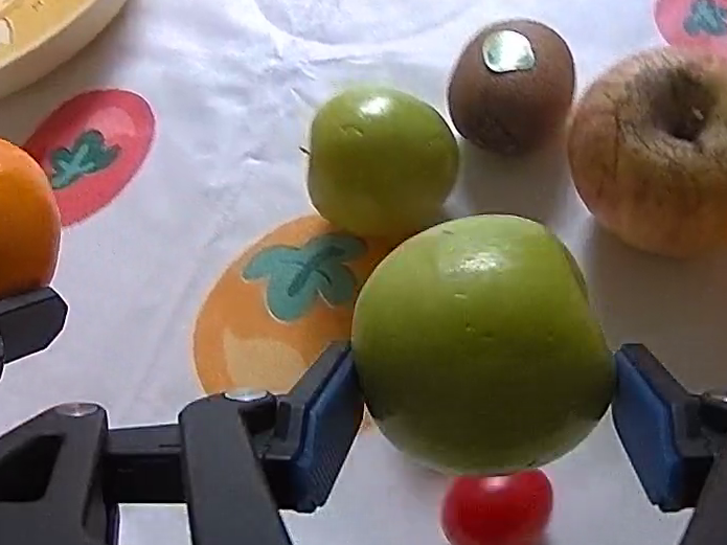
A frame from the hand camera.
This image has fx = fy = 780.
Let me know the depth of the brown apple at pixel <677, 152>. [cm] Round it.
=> About 24 cm.
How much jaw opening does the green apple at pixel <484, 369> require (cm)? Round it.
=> About 4 cm.
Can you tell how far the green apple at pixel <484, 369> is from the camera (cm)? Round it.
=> About 12 cm.
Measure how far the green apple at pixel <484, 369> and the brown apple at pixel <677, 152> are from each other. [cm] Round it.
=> About 14 cm.
